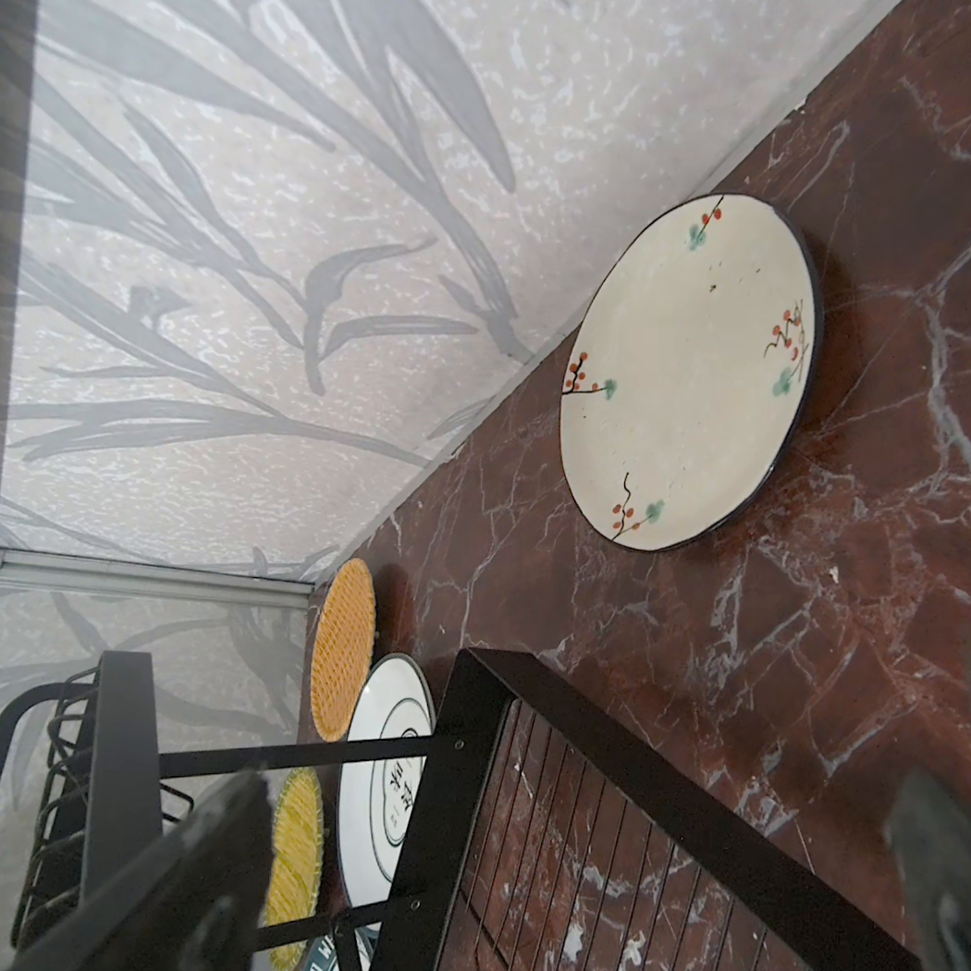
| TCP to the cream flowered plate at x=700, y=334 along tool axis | 29.4 cm |
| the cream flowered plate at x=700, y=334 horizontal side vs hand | right |
